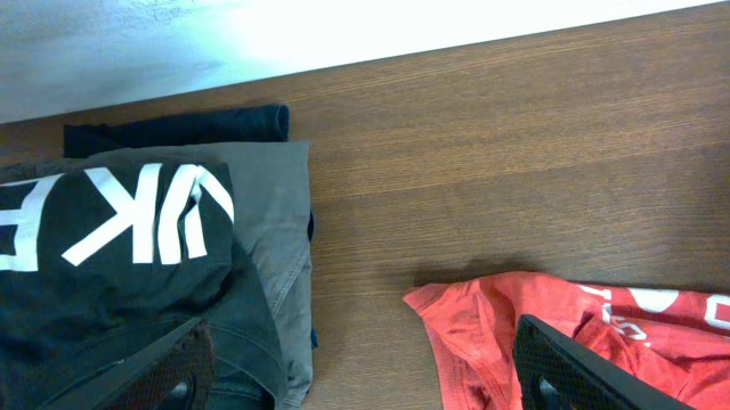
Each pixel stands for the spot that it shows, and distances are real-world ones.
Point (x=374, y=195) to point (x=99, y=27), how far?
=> Somewhere around 280 mm.
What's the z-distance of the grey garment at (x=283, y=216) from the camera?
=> Estimated at 316 mm.
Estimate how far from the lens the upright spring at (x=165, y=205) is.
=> This image doesn't seem to have an upright spring in it.
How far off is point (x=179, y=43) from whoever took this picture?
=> That's 339 mm.
